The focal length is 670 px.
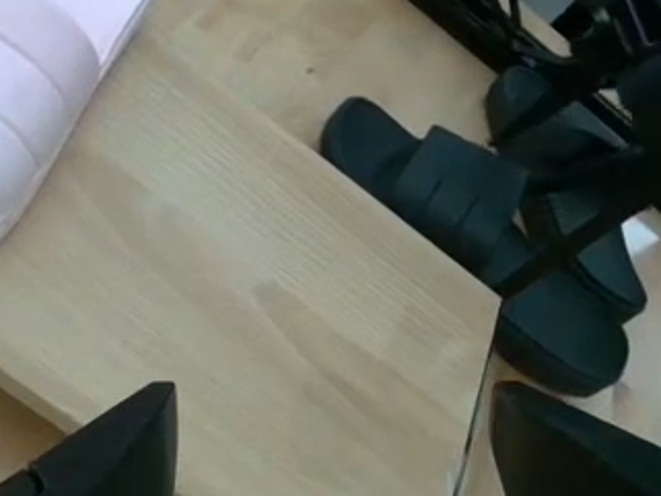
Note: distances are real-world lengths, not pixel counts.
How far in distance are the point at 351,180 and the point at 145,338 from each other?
15.6 cm

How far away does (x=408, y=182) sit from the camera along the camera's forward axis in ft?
1.262

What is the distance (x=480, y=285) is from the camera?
1.191 ft

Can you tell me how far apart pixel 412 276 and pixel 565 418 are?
248 millimetres

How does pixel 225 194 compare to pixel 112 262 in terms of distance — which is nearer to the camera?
pixel 112 262

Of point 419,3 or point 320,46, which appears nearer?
point 320,46

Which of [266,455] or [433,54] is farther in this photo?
[433,54]

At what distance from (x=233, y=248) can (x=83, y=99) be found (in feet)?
0.283

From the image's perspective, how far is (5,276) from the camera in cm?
22.2

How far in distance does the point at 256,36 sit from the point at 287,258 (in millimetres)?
221

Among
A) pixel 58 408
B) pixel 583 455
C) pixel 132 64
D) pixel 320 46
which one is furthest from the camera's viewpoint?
pixel 320 46

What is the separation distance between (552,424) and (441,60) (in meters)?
0.532

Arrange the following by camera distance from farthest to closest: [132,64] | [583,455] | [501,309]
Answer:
[501,309]
[132,64]
[583,455]

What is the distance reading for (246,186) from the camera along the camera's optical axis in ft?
1.020

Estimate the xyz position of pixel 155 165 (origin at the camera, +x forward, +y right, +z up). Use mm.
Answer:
(288, -76, 36)

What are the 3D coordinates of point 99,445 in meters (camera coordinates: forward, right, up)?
(0.077, -0.028, -0.024)

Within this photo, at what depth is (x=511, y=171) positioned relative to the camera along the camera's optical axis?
0.409 meters

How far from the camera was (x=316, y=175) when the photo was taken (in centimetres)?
34.2

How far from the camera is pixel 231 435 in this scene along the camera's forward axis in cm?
23.6

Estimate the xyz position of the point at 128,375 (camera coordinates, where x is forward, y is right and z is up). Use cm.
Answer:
(22.7, -7.1, -4.5)

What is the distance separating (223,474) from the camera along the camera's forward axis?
0.227 m

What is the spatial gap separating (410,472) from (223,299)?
4.10 inches

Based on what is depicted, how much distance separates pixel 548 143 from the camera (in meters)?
0.522
